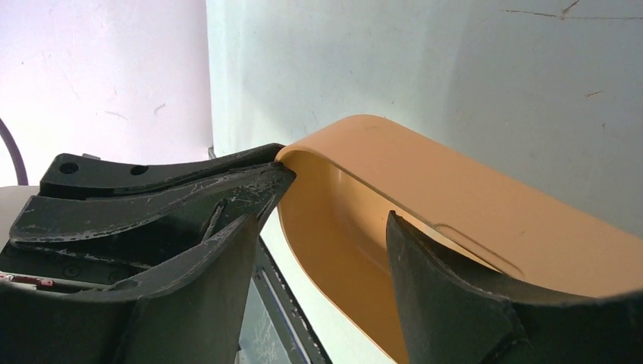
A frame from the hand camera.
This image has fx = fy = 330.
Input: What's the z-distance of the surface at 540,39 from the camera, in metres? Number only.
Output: 0.146
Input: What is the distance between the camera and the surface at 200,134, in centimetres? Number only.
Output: 89.5
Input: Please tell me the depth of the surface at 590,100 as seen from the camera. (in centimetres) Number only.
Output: 13.3
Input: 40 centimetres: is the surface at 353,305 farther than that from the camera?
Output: no
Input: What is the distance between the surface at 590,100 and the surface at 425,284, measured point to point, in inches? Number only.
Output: 4.3
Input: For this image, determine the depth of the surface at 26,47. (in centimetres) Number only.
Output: 63.8
